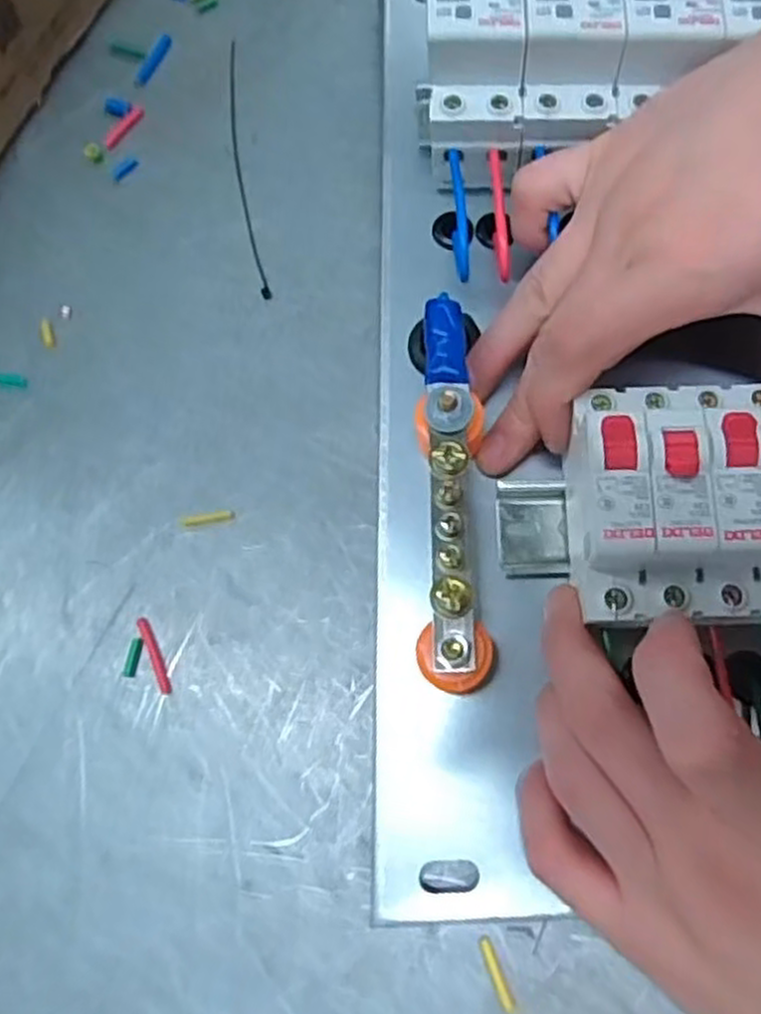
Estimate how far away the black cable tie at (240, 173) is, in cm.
36.3
